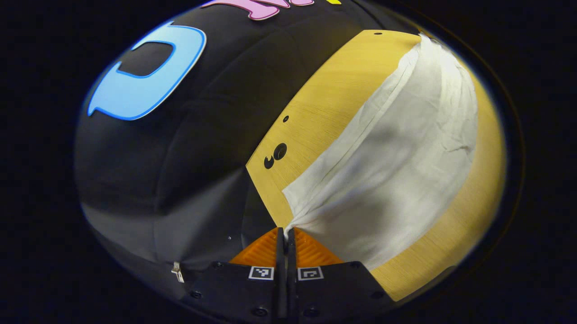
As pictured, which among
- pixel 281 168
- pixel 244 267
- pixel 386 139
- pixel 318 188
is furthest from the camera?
pixel 281 168

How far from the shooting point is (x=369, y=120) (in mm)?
231

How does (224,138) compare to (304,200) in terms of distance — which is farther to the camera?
(224,138)

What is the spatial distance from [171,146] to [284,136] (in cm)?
32.2

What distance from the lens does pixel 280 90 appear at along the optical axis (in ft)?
1.318

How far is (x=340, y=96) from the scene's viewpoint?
32.6 cm

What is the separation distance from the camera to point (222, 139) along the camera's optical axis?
37.7cm

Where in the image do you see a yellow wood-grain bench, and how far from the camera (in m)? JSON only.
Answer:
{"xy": [315, 108], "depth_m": 0.377}

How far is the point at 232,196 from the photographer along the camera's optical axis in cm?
48.5

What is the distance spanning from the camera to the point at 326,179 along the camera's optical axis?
26.1cm

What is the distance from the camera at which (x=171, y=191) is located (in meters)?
0.329

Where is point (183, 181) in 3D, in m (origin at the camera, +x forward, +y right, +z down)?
(0.349, -0.315, 0.058)

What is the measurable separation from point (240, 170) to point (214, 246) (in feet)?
1.135

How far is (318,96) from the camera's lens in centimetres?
39.2

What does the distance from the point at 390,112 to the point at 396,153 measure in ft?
0.323

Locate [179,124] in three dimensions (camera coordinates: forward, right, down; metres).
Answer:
(0.250, -0.251, -0.105)

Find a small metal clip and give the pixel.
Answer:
(177, 271)

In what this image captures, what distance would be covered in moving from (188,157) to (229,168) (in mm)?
170

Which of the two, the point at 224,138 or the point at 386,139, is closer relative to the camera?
the point at 386,139
